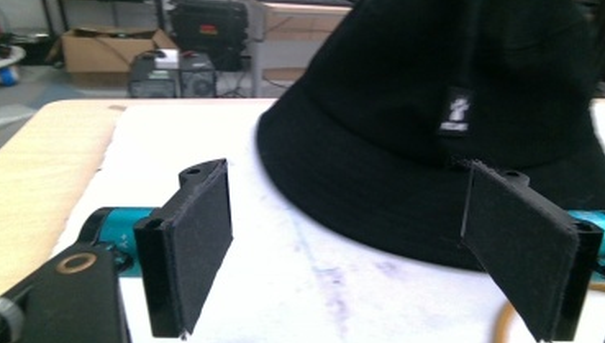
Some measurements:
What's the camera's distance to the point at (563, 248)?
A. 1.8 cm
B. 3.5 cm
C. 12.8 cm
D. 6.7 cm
D
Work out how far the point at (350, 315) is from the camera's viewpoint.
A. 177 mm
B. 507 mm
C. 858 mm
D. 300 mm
A
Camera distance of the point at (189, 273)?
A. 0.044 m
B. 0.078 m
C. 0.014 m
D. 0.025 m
B
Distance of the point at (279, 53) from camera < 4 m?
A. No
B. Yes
B
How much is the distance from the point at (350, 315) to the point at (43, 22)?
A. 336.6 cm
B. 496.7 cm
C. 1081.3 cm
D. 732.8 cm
A
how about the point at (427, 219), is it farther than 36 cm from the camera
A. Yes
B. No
B
